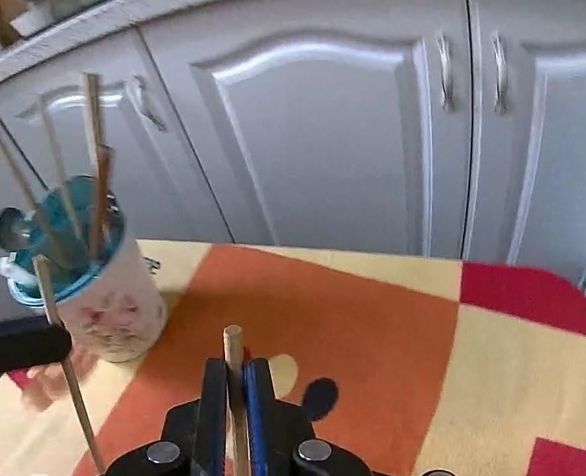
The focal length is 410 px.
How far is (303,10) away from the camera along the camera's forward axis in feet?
1.473

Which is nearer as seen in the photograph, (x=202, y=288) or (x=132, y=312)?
(x=132, y=312)

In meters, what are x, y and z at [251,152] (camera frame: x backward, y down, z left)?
(-0.641, -0.137, 0.063)

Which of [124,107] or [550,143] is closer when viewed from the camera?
[550,143]

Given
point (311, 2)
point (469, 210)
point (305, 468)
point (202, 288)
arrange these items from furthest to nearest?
1. point (469, 210)
2. point (311, 2)
3. point (202, 288)
4. point (305, 468)

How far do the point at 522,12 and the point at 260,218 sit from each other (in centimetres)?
56.1

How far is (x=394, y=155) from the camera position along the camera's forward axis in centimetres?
57.9

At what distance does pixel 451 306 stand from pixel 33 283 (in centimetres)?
36.0

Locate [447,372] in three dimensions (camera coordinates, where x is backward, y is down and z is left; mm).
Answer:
(-286, 99, -122)

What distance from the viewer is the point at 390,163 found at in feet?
1.945

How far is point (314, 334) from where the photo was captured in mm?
337

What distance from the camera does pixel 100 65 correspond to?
563mm

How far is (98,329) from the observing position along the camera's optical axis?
0.306 m

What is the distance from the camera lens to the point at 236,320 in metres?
0.364

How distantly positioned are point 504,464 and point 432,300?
0.496 feet

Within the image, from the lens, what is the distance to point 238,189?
713 millimetres

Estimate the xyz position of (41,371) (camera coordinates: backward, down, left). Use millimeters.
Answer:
(-360, 143, 267)

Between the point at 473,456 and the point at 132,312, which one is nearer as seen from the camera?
the point at 473,456

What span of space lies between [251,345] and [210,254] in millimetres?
130

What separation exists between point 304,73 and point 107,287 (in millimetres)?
382

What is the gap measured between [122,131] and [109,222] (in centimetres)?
41.9

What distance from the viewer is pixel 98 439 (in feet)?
0.973

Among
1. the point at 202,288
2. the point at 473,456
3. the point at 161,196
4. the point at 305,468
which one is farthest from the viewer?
the point at 161,196
